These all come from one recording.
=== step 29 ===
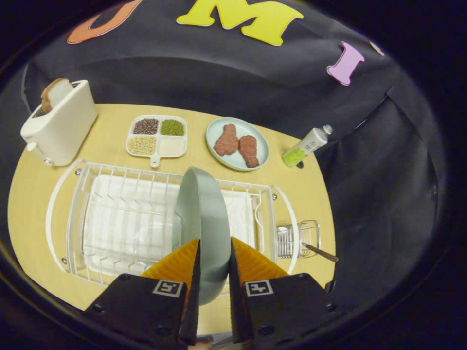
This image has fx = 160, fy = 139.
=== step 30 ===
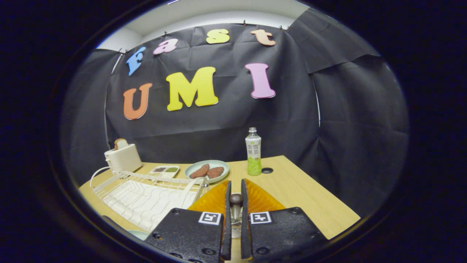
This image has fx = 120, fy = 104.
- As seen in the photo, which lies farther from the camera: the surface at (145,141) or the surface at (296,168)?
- The surface at (145,141)
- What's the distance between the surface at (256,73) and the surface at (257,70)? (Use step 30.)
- 0.028 m
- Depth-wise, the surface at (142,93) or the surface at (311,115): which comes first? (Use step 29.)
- The surface at (142,93)
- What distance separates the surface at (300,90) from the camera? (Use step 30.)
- 0.684 m
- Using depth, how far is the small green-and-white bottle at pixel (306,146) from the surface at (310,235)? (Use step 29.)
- 0.318 m
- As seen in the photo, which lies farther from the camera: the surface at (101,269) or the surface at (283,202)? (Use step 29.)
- The surface at (283,202)
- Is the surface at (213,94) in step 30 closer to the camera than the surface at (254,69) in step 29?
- No
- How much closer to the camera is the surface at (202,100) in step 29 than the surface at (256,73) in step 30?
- 0.132 m
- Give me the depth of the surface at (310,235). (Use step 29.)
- 0.425 m
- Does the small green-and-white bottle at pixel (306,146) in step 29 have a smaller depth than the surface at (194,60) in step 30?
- Yes
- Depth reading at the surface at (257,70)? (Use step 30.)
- 0.648 m
